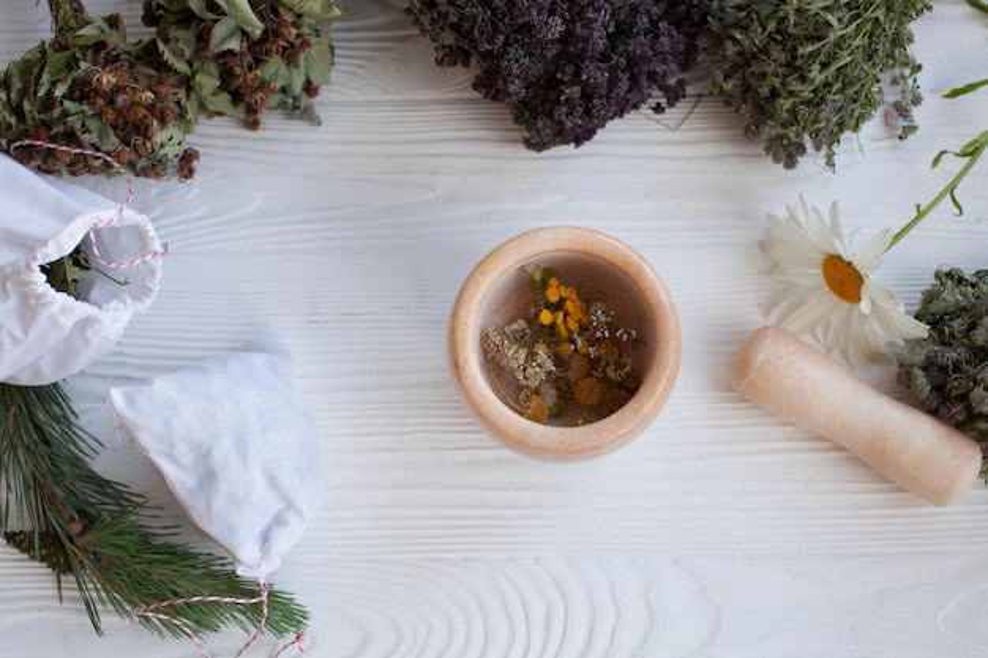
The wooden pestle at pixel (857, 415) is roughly 2.7 cm across.
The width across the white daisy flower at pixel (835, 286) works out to 7.7 cm.
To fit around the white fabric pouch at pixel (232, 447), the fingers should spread 8.7 cm.
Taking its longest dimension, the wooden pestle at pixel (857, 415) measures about 11.4 cm.
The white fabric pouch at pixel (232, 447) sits 65.9 cm from the camera.
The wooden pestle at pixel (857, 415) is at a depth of 67.3 cm.
